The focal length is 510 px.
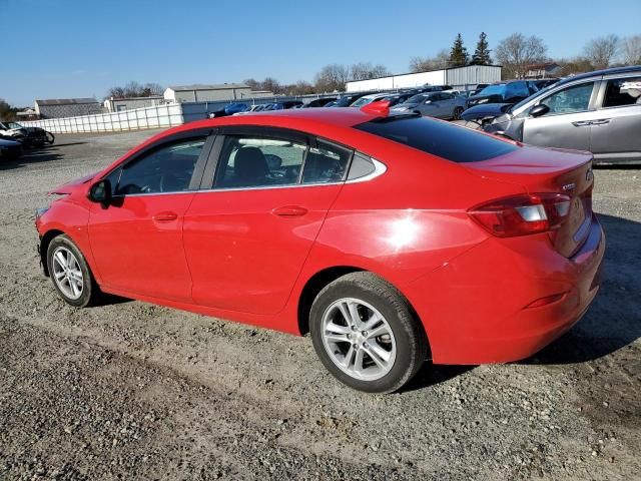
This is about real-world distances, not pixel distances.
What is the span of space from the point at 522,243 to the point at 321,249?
1.05m

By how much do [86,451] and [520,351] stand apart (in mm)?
2299

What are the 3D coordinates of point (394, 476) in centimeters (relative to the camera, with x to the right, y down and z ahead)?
(34, 109, 236)

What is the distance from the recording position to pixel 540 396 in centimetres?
284

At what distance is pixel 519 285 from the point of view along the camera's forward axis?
8.02 ft

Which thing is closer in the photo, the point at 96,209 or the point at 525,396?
the point at 525,396

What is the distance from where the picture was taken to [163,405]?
10.0 feet

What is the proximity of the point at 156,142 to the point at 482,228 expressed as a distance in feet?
8.37

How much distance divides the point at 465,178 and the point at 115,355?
9.03 ft

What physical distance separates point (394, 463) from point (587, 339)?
1754mm

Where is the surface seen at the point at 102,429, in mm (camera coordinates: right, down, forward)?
(-1215, 1053, 2855)

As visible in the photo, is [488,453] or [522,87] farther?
[522,87]

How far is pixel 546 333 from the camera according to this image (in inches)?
100

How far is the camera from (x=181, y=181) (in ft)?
11.9

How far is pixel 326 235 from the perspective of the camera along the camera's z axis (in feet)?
9.31

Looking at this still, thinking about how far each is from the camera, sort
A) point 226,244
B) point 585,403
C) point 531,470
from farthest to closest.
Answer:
point 226,244
point 585,403
point 531,470

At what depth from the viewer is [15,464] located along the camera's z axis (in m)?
2.61

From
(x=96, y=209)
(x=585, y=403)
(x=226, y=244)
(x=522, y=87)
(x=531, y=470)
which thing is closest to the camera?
(x=531, y=470)

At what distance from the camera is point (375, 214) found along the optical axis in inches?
106

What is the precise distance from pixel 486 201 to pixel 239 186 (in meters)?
1.58

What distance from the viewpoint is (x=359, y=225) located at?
8.94 feet

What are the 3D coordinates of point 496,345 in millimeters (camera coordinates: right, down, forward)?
(883, 526, 2572)

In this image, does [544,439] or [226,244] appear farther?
[226,244]
